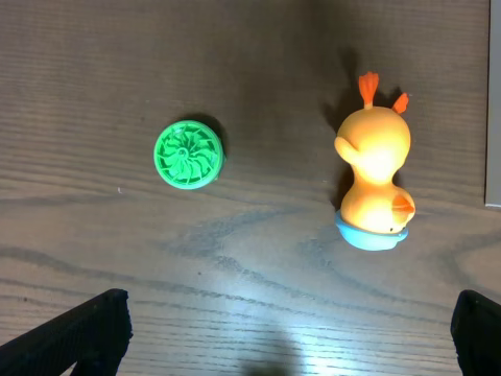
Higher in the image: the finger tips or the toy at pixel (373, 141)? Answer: the toy at pixel (373, 141)
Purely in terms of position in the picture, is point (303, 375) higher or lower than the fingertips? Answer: lower
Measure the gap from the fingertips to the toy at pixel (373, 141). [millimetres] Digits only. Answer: 164
